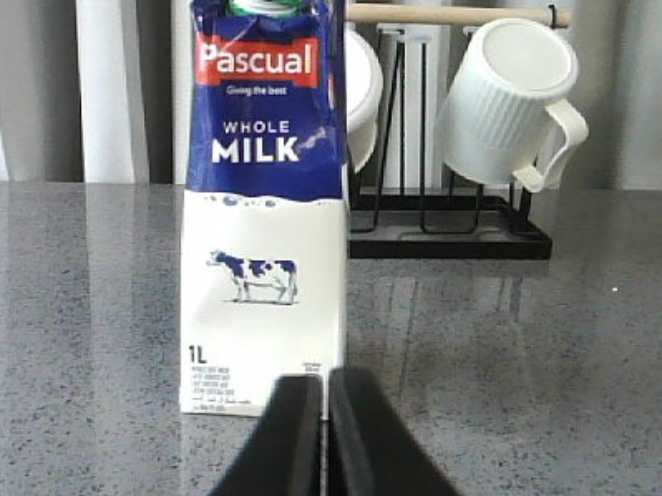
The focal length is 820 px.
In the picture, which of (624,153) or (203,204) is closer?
(203,204)

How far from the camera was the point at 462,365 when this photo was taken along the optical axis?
0.43 m

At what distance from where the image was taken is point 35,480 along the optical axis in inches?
13.02

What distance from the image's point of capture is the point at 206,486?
1.079 ft

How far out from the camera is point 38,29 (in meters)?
0.74

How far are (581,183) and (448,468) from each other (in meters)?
0.54

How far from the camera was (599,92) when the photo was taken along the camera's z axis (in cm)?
79.1

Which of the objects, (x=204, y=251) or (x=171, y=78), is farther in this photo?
(x=171, y=78)

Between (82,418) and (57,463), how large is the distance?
0.03 m

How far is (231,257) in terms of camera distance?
0.34 meters

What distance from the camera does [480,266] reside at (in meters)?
0.58

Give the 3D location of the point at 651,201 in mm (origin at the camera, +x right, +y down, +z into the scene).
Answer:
(297, -43, 757)

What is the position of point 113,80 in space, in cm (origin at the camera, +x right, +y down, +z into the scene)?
(-19.4, -15.0, 73.0)

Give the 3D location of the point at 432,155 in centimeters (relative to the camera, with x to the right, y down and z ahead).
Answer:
(9.0, -8.3, 72.4)

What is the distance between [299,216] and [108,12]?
0.46m

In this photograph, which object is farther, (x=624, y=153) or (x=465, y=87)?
(x=624, y=153)

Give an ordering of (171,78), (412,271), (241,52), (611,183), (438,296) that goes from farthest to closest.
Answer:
(611,183), (171,78), (412,271), (438,296), (241,52)

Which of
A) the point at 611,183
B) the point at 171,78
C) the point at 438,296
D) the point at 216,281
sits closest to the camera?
the point at 216,281

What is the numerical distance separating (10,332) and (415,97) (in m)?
0.37

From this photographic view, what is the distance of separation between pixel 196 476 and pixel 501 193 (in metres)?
0.43

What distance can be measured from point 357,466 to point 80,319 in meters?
0.42

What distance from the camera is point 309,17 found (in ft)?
1.05

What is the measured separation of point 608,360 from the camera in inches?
17.60
